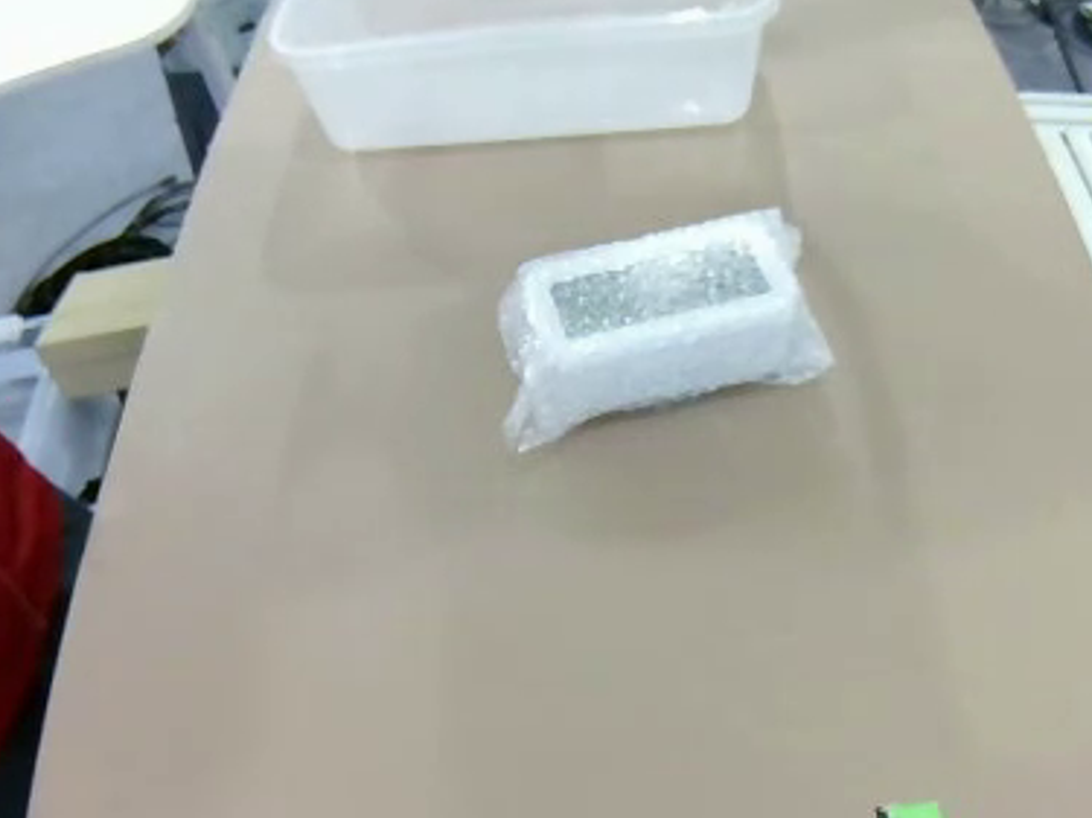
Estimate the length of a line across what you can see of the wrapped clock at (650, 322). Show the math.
True span: about 9.0 cm
Endpoints: (629, 241), (671, 402)
Apparent span = sqrt((671 - 629)^2 + (402 - 241)^2) = 166 px
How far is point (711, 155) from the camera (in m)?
0.658
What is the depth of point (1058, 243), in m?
0.594
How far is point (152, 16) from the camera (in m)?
0.867
